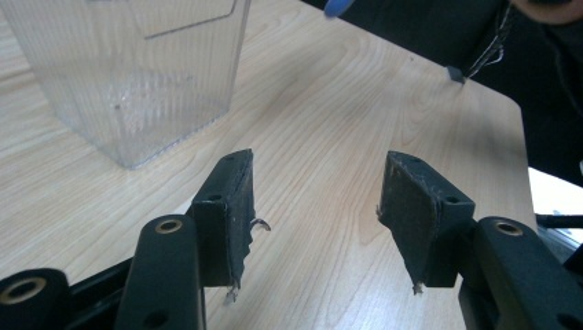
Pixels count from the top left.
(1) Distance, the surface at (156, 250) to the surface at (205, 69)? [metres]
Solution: 0.156
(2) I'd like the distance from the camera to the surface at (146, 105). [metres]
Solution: 0.168
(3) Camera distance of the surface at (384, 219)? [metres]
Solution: 0.110
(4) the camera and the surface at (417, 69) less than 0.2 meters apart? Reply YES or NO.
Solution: NO
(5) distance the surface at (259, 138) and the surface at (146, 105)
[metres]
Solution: 0.092
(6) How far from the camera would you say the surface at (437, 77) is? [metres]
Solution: 0.417
